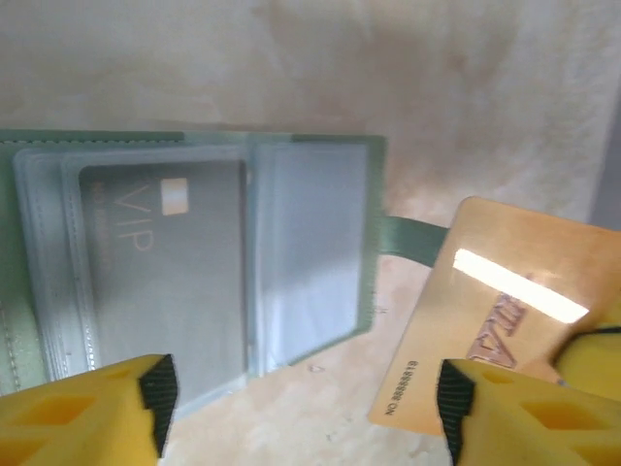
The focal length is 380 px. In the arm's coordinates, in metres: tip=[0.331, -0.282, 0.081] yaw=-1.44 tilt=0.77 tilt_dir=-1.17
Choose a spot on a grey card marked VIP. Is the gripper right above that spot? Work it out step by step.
Grey card marked VIP: pixel (160, 267)
Where the gripper would land: (195, 300)
Offset right in the image ~ -0.011 m
Offset up in the image ~ 0.015 m
Image right, in the arm's axes = (cos(yaw), sin(yaw)) = (cos(-1.44), sin(-1.44)) = (0.130, -0.991)
Image up, in the arm's axes = (-sin(yaw), cos(yaw)) = (0.991, 0.130)
Move = offset right * image right + offset up * image up = -0.011 * (0.130, -0.991) + 0.015 * (0.991, 0.130) = (0.013, 0.013) m
New position = tip + move = (0.331, -0.282) + (0.013, 0.013) = (0.344, -0.269) m
Length of the move = sqrt(0.013**2 + 0.013**2) = 0.018 m
Lined up (within 0.02 m)? 0.018 < 0.02, so yes
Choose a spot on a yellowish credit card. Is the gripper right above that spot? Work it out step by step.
Yellowish credit card: pixel (500, 306)
Where the gripper would land: (195, 300)
Offset right in the image ~ 0.057 m
Offset up in the image ~ 0.008 m
Image right, in the arm's axes = (cos(yaw), sin(yaw)) = (cos(-1.44), sin(-1.44)) = (0.130, -0.991)
Image up, in the arm's axes = (-sin(yaw), cos(yaw)) = (0.991, 0.130)
Move = offset right * image right + offset up * image up = 0.057 * (0.130, -0.991) + 0.008 * (0.991, 0.130) = (0.015, -0.055) m
New position = tip + move = (0.331, -0.282) + (0.015, -0.055) = (0.346, -0.337) m
Length of the move = sqrt(0.015**2 + (-0.055)**2) = 0.057 m
Lined up (within 0.02 m)? 0.057 >= 0.02, so no
